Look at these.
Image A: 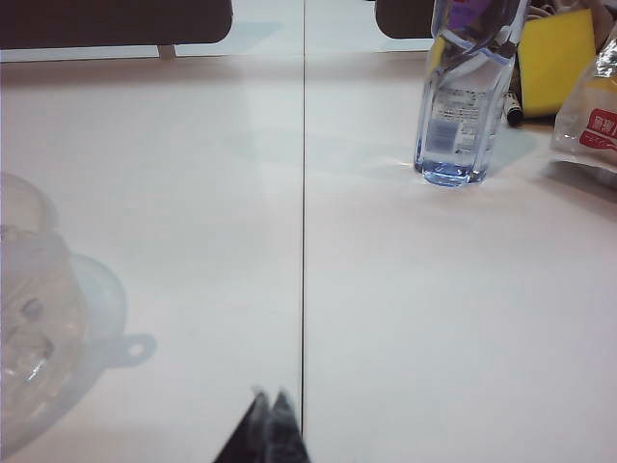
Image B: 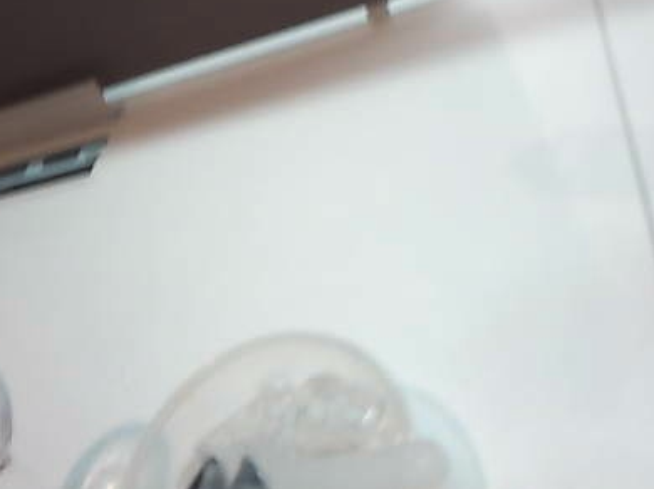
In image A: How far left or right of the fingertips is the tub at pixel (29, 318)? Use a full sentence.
The arm's lateral step to align the jaws with the tub at pixel (29, 318) is 129 millimetres to the left.

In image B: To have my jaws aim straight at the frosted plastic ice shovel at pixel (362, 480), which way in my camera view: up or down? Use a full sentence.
To point right at the frosted plastic ice shovel at pixel (362, 480), the image-frame shift for the gripper is down.

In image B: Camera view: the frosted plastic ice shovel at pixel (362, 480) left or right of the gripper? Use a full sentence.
For alignment with the frosted plastic ice shovel at pixel (362, 480), the direction of travel is right.

